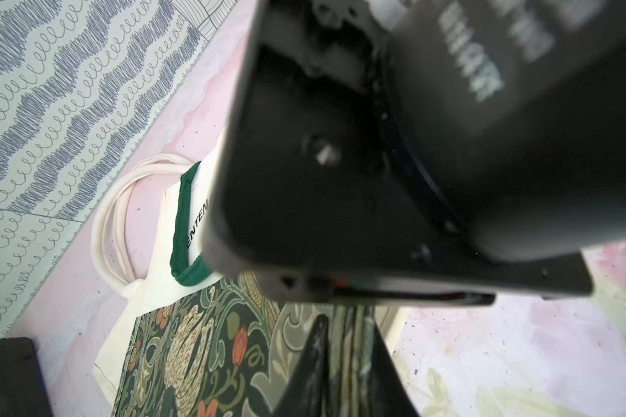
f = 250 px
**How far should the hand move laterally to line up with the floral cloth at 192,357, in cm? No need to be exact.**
Left by 13 centimetres.

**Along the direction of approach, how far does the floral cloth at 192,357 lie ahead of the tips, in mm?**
Around 74 millimetres.

